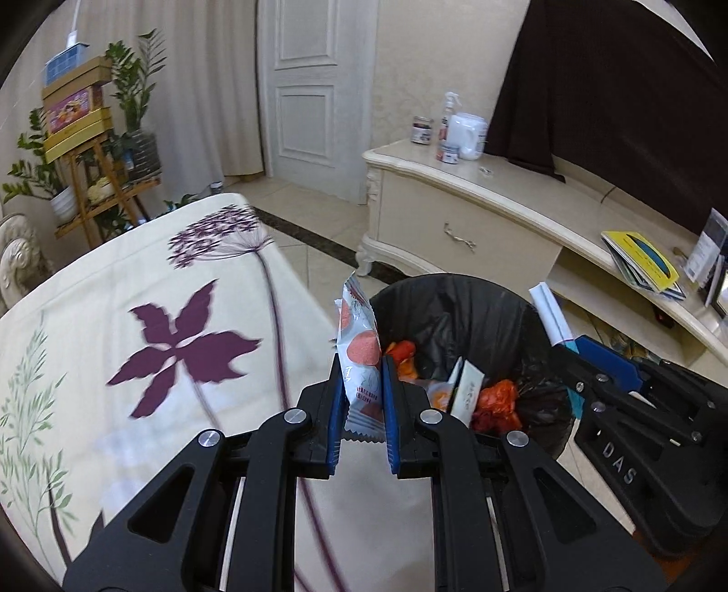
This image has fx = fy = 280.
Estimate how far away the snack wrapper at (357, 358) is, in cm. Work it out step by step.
True size ≈ 1.6 cm
Endpoints: (339, 360), (380, 356)
Apparent size = √((380 − 339)² + (360 − 356)²) = 41 px
Depth = focal length × true size ÷ apparent size = 280 × 1.6 ÷ 41 = 10.9 cm
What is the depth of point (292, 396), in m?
0.15
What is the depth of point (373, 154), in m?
0.81
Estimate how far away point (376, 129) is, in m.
1.30
